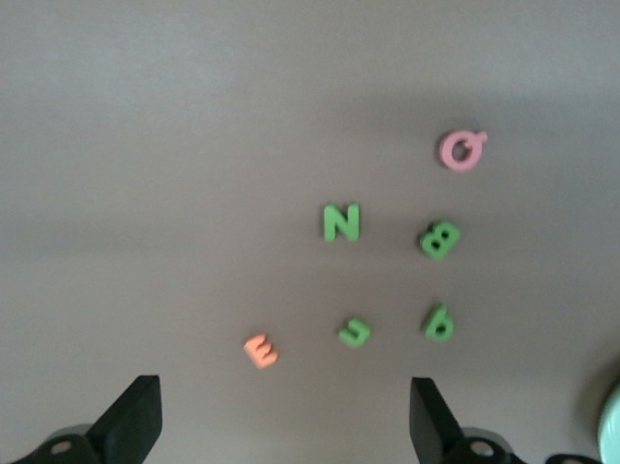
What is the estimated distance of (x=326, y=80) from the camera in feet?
1.115

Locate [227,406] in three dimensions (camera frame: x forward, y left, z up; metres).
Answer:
(0.442, 0.086, -0.184)

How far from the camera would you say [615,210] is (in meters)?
0.372

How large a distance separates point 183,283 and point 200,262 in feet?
0.092

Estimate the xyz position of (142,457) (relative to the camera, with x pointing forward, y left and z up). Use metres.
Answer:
(0.132, 0.053, -0.072)

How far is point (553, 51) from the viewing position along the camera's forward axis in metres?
0.332

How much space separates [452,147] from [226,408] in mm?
341

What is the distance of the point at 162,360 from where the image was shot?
0.424 metres

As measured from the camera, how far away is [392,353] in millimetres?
419

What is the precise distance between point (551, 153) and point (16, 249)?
0.482 m

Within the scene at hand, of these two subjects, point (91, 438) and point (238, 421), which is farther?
point (238, 421)

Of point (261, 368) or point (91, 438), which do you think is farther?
point (261, 368)

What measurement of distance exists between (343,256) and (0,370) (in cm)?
37.0

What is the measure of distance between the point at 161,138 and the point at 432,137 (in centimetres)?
22.6

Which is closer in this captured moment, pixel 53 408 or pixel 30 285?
pixel 30 285

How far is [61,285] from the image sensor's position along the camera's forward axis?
1.305 feet

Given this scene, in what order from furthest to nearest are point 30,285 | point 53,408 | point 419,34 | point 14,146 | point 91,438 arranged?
1. point 53,408
2. point 30,285
3. point 14,146
4. point 419,34
5. point 91,438

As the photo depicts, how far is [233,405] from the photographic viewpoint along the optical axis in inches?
17.38

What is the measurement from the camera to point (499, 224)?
377 mm

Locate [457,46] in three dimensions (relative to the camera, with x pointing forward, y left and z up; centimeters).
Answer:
(33.1, -11.5, 14.5)

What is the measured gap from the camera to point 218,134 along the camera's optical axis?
0.354 metres

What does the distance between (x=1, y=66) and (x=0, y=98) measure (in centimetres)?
2.6

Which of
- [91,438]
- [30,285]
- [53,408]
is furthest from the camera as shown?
[53,408]
